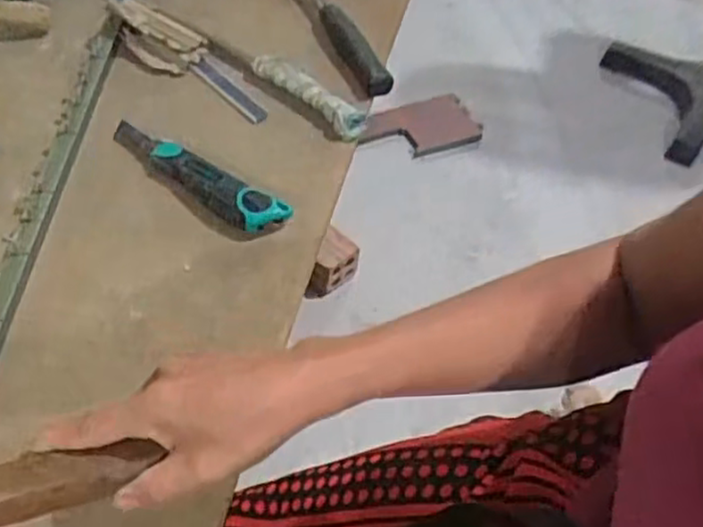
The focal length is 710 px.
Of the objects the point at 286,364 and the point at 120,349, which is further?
the point at 120,349

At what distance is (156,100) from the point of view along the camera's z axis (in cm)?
67.2

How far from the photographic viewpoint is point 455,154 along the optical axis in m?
1.541

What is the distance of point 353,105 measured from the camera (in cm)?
67.5

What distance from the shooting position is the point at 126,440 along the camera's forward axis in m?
0.360

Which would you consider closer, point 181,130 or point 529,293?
point 529,293

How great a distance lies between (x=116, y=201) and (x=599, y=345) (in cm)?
39.6

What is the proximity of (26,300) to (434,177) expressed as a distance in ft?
3.436

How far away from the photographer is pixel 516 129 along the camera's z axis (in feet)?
5.329

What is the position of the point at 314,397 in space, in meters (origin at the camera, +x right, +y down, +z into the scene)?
(-0.020, 0.068, 0.366)

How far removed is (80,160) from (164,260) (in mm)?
132

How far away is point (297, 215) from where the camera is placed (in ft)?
1.971

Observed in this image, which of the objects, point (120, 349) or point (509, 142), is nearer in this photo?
point (120, 349)

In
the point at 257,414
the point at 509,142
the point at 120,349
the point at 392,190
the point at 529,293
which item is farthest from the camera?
the point at 509,142

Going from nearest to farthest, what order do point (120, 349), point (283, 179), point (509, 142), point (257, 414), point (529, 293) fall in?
point (257, 414) → point (529, 293) → point (120, 349) → point (283, 179) → point (509, 142)

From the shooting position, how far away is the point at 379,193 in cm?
136.9

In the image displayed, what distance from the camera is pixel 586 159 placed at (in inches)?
62.89

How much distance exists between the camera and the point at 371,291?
4.196ft

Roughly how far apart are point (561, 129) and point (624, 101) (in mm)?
196

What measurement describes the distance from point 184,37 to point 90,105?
13.5 cm

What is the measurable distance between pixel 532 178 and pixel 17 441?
126.9 centimetres

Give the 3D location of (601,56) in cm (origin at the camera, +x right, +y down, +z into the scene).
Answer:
(64.7, -54.2, 189.6)

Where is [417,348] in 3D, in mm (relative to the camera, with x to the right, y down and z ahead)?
(34, 45, 389)
